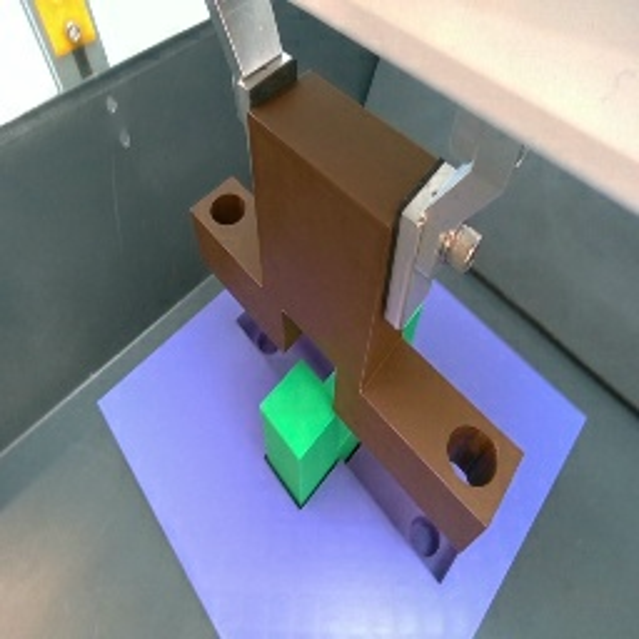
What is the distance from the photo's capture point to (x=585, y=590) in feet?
0.842

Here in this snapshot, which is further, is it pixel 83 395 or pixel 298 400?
pixel 83 395

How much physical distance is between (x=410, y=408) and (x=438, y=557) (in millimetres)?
117

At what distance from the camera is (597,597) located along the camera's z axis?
255 millimetres

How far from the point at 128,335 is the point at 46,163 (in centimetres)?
12.0

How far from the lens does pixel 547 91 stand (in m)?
0.063

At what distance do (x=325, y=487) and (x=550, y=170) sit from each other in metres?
0.279

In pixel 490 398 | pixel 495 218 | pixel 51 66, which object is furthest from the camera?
pixel 495 218

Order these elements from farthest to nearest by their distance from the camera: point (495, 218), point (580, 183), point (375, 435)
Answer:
1. point (495, 218)
2. point (580, 183)
3. point (375, 435)

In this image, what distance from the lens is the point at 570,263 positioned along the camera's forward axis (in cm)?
32.7

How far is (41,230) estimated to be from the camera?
26.5cm

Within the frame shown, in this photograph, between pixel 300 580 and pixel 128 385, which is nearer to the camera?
pixel 300 580

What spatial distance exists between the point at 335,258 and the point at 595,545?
272 millimetres

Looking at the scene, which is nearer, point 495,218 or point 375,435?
point 375,435

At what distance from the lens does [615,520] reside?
277mm

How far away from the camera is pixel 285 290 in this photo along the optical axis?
16.6 centimetres

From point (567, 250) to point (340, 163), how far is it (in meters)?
0.297

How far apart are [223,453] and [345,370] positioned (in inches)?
4.57

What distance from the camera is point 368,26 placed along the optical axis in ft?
0.267

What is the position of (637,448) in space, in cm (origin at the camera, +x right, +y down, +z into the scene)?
(25.4, 7.6, 30.1)

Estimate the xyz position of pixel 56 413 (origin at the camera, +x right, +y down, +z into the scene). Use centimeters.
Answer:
(-20.4, 5.6, 30.7)

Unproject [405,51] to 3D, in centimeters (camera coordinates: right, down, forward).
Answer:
(1.9, -4.0, 7.7)

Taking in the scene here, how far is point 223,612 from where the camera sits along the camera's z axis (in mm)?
201
